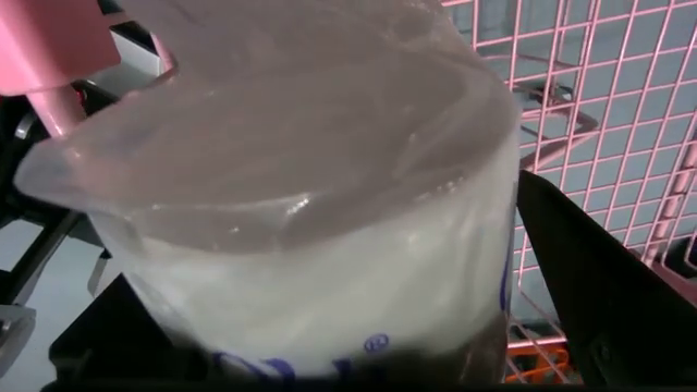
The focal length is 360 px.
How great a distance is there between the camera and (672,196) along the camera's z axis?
0.353 m

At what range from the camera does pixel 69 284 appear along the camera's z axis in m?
0.909

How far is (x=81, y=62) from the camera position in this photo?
0.095m

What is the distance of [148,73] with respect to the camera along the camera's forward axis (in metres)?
0.497

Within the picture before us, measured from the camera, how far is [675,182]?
1.169 ft

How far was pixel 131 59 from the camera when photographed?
0.484m

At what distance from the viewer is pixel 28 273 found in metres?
0.486
